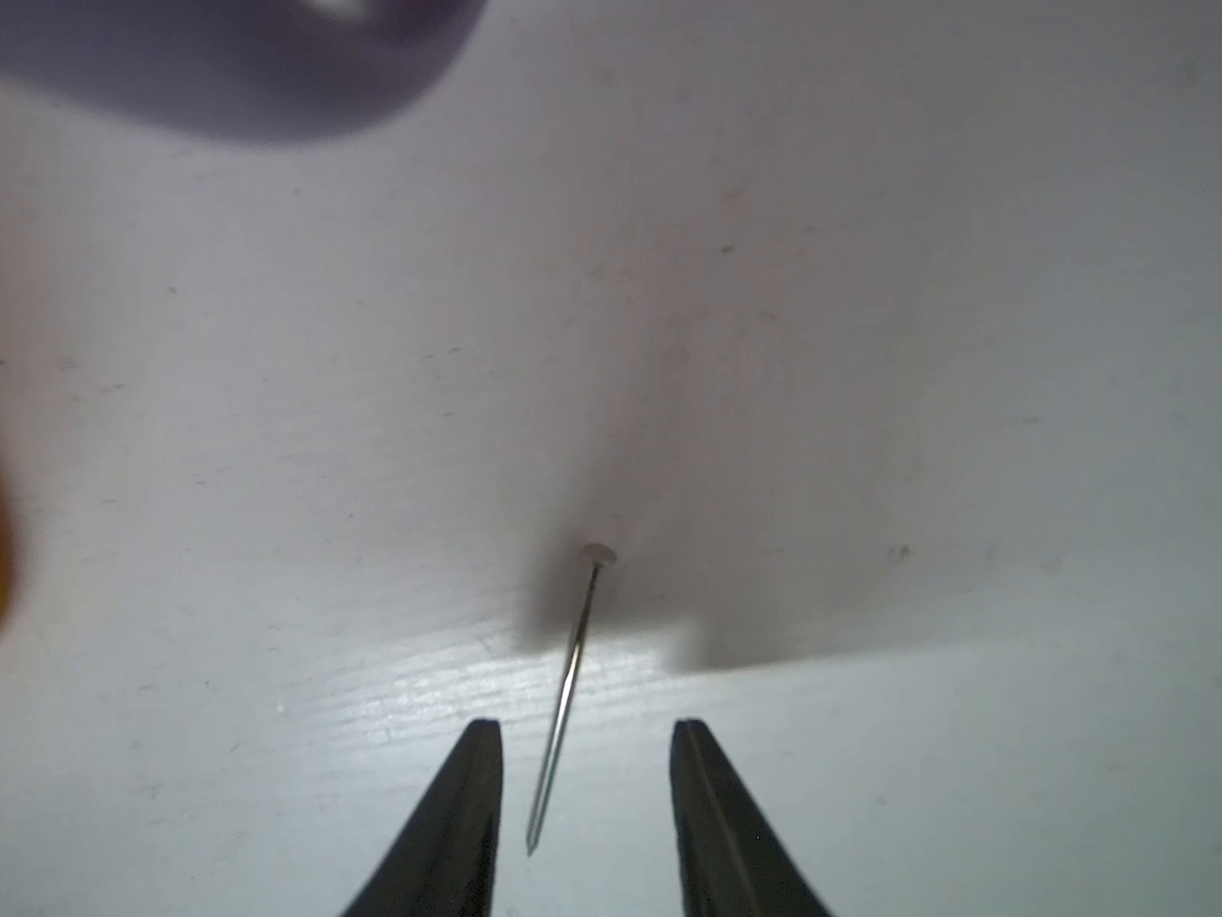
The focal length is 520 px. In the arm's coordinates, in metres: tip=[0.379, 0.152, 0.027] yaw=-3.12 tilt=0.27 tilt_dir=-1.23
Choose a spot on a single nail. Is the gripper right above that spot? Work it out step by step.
Single nail: at (571, 676)
Where the gripper would land: (592, 684)
Offset right in the image ≈ -0.005 m
Offset up in the image ≈ 0.002 m
Image right, in the arm's axes = (cos(yaw), sin(yaw)) = (cos(-3.12), sin(-3.12)) = (-1.000, -0.022)
Image up, in the arm's axes = (-sin(yaw), cos(yaw)) = (0.022, -1.000)
Move = offset right × image right + offset up × image up = -0.005 × (-1.000, -0.022) + 0.002 × (0.022, -1.000) = (0.005, -0.002) m
Goal = tip + move = (0.379, 0.152) + (0.005, -0.002) = (0.384, 0.150) m
Distance to move = √(0.005² + (-0.002)²) = 0.005 m
Lined up (within 0.02 m)? 0.005 < 0.02, so yes
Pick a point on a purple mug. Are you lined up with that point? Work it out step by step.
Purple mug: at (205, 65)
Where the gripper would land: (592, 684)
Offset right in the image ≈ -0.068 m
Offset up in the image ≈ 0.111 m
Image right, in the arm's axes = (cos(yaw), sin(yaw)) = (cos(-3.12), sin(-3.12)) = (-1.000, -0.022)
Image up, in the arm's axes = (-sin(yaw), cos(yaw)) = (0.022, -1.000)
Move = offset right × image right + offset up × image up = -0.068 × (-1.000, -0.022) + 0.111 × (0.022, -1.000) = (0.070, -0.110) m
Goal = tip + move = (0.379, 0.152) + (0.070, -0.110) = (0.449, 0.042) m
Distance to move = √(0.070² + (-0.110)²) = 0.130 m
Lined up (within 0.02 m)? 0.130 ≥ 0.02, so no
